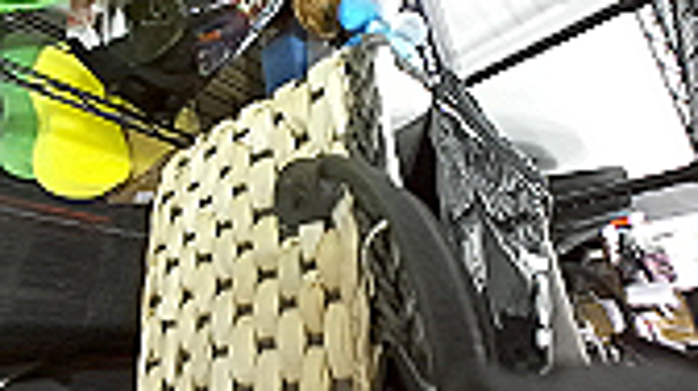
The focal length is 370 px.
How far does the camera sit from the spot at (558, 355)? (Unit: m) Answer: ~0.37 m
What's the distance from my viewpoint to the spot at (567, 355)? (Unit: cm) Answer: ~37 cm
